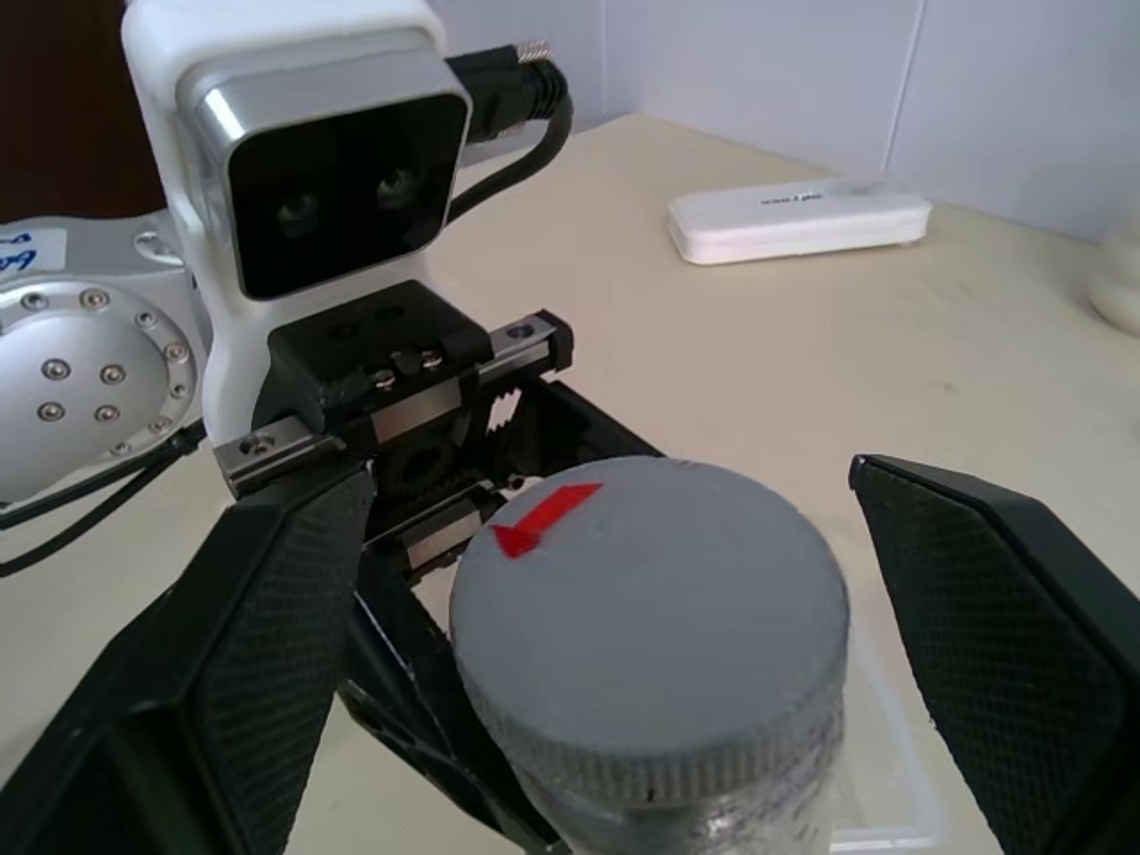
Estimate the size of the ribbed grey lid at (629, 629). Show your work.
Physical size ≈ 4.6 cm
Opposite edges: (451, 629), (846, 629)
Apparent size = 846 − 451 = 395 px
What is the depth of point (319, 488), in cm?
8.3
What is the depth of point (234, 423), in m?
0.165
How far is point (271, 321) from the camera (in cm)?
14.2
